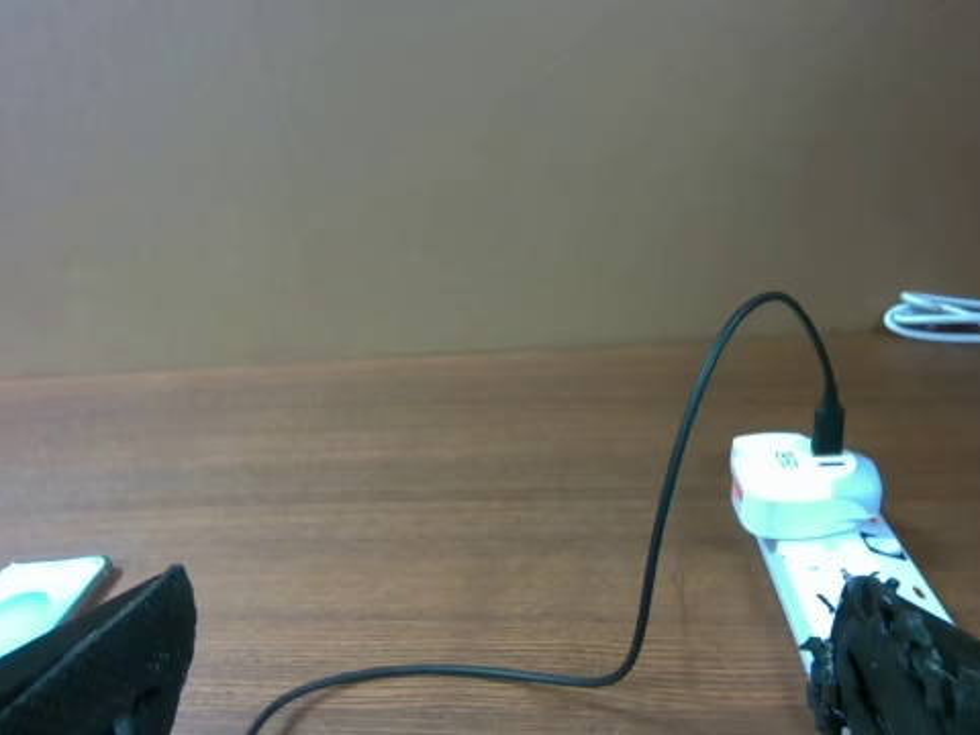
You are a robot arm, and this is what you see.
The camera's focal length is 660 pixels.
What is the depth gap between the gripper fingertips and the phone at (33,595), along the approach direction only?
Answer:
Approx. 0.201 metres
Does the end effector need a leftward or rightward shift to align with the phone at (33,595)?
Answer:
Left
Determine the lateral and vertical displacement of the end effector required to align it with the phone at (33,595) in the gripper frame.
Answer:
0.265 metres to the left and 0.192 metres down
